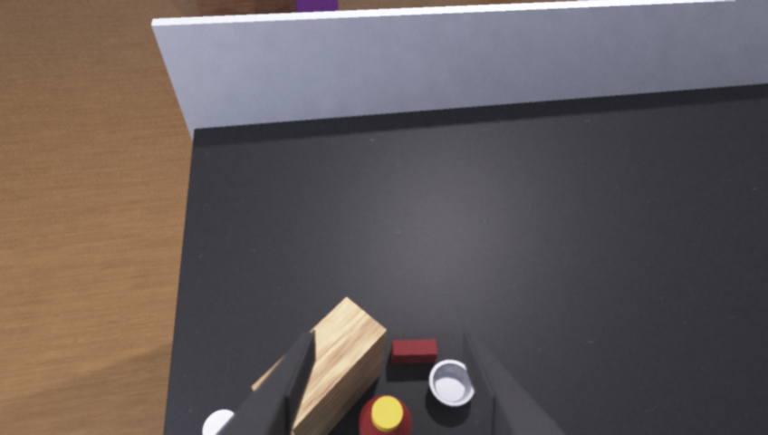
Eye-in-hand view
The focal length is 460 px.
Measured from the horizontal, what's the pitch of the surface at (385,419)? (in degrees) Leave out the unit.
0

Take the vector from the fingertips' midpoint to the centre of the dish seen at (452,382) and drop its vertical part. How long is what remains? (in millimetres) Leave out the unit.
177

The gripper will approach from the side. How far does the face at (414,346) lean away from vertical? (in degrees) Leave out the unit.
90

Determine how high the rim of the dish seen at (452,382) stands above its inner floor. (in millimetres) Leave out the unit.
15

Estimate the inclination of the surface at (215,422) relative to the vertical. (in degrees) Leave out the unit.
90

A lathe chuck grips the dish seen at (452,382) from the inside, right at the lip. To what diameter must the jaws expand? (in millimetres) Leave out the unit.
48

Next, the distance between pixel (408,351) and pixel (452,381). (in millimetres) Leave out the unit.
69

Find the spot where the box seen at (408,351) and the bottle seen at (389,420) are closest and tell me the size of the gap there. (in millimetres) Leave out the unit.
66

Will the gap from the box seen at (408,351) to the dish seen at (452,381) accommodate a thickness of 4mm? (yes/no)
Yes.

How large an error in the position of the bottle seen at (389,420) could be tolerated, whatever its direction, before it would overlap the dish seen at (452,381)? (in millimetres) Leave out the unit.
51

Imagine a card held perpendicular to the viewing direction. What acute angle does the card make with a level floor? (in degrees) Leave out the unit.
40

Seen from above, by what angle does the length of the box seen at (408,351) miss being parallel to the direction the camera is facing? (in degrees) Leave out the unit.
83

